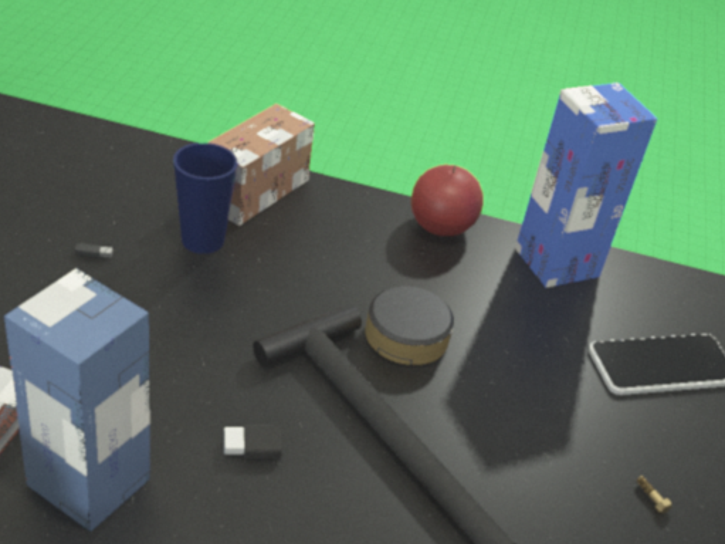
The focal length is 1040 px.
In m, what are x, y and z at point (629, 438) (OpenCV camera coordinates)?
(0.250, 0.156, 0.984)

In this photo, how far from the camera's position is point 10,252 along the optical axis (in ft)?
3.511

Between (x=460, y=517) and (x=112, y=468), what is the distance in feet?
0.941

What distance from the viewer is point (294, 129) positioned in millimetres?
1167

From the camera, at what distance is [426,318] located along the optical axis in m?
1.022

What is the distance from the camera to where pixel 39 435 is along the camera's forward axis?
79.4cm

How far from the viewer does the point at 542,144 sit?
2.564m

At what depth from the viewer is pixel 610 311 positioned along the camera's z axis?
3.679 feet

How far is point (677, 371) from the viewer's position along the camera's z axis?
1.051 meters

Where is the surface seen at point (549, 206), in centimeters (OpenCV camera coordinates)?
(19.7, -6.9, 110.5)

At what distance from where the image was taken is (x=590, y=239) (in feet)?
3.655

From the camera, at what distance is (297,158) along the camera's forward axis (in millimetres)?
1187

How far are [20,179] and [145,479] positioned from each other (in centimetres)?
45.3

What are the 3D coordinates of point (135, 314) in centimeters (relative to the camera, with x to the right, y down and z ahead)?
(-16.4, 3.1, 74.8)
